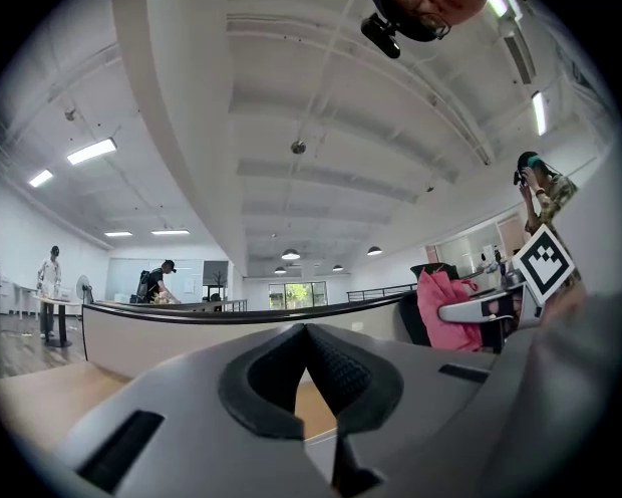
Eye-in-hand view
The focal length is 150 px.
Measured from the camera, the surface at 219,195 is 7 feet away.
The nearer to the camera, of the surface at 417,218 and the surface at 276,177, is the surface at 276,177.
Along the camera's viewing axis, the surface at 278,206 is 13 feet out.
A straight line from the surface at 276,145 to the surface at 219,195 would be 5 feet long.
